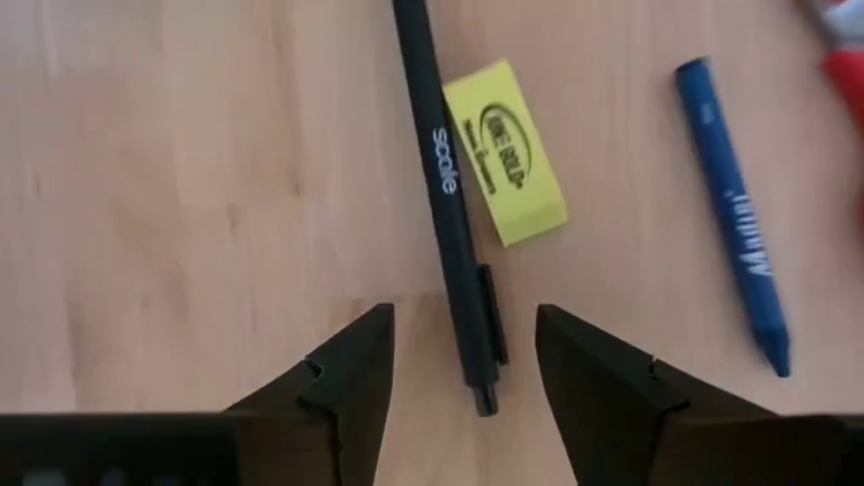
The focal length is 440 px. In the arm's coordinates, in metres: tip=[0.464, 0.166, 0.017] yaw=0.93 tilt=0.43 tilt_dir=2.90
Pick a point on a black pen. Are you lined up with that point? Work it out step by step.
Black pen: pixel (439, 176)
Spot straight below the gripper: (472, 316)
Gap right in the picture ≈ -0.009 m
Gap up in the picture ≈ 0.038 m
Picture right, in the arm's axes = (cos(yaw), sin(yaw)) = (cos(0.93), sin(0.93)) = (0.598, 0.802)
Picture up, in the arm's axes = (-sin(yaw), cos(yaw)) = (-0.802, 0.598)
Move = gap right × picture right + gap up × picture up = -0.009 × (0.598, 0.802) + 0.038 × (-0.802, 0.598) = (-0.036, 0.016) m
Target = tip + move = (0.464, 0.166) + (-0.036, 0.016) = (0.428, 0.182) m
Length of the move = √((-0.036)² + 0.016²) = 0.039 m
Lined up (within 0.02 m)? 0.039 ≥ 0.02, so no
